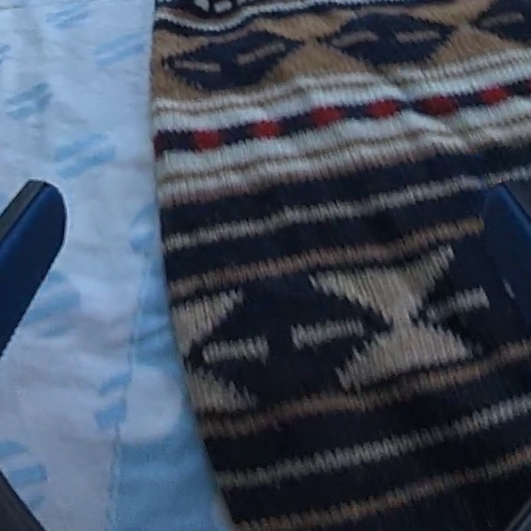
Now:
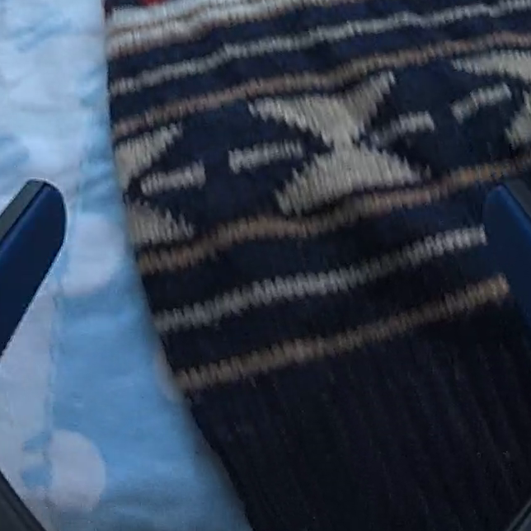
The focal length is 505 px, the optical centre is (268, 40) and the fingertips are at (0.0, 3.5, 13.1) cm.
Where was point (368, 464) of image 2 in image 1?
out of view
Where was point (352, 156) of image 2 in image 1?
[410, 334]
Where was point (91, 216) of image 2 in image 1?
[148, 368]
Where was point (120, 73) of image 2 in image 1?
[175, 227]
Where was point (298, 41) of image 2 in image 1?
[359, 208]
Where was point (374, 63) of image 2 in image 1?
[434, 234]
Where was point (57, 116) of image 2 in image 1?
[106, 258]
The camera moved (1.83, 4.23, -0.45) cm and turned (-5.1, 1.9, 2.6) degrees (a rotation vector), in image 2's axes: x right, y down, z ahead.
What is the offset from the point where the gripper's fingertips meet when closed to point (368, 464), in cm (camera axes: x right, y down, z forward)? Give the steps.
In image 1: out of view, so can't triangulate
Depth by eye ≈ 8.8 cm
Right of the camera ≈ 2.4 cm
Down from the camera ≈ 10.2 cm
Offset = (right, down, depth) - fingertips = (2.4, 10.2, 8.8) - (0.0, 3.5, 13.1) = (2.4, 6.7, -4.3) cm
Between the fingers? no
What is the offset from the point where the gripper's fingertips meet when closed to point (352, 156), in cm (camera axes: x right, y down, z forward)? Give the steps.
In image 1: (410, 334)
Lens distortion: too large to triangulate
Depth by eye ≈ 14.6 cm
Right of the camera = (x - centre x) × depth / focal length = (352 - 268) × 14.6 / 505 = 2.4 cm
Down from the camera = (y - centre y) × depth / focal length = (156 - 40) × 14.6 / 505 = 3.4 cm
Offset = (right, down, depth) - fingertips = (2.4, 3.4, 14.6) - (0.0, 3.5, 13.1) = (2.4, -0.1, 1.5) cm
Between the fingers? maybe
